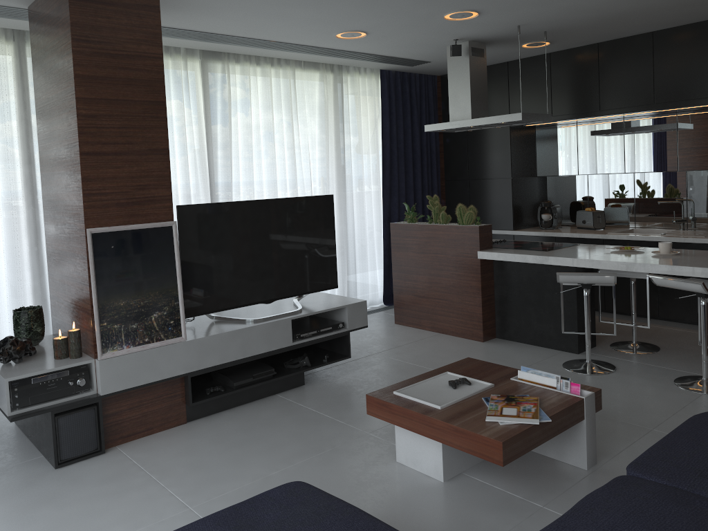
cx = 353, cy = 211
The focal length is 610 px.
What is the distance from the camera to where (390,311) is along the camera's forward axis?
6356 millimetres

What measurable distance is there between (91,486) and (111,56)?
2191 mm

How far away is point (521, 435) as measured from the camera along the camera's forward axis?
2487mm

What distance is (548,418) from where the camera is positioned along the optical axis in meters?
2.59

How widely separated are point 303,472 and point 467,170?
4.61m

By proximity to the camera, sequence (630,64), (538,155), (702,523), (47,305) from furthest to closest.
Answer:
(538,155)
(630,64)
(47,305)
(702,523)

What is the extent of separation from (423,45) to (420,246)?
5.89 feet

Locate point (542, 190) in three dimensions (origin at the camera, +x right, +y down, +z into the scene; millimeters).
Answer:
(2125, -231, 6887)

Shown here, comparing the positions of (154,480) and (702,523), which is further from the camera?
(154,480)

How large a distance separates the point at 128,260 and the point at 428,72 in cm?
447

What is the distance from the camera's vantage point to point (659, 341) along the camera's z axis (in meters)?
4.81

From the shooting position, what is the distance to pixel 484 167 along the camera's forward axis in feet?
22.2

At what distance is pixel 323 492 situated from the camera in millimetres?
2183

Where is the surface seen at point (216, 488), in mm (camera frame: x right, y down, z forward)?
(-636, 1286, 2831)

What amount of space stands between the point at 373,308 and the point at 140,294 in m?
3.50

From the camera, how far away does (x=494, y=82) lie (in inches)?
259

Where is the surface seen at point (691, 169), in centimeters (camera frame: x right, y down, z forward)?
(309, -38, 560)

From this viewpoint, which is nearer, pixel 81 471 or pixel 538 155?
pixel 81 471

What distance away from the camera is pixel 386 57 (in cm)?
586

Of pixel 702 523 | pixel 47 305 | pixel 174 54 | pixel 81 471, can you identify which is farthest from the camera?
pixel 174 54

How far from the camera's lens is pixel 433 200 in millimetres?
5469

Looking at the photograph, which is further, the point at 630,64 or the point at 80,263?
the point at 630,64

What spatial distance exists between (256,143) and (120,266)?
2.51 meters
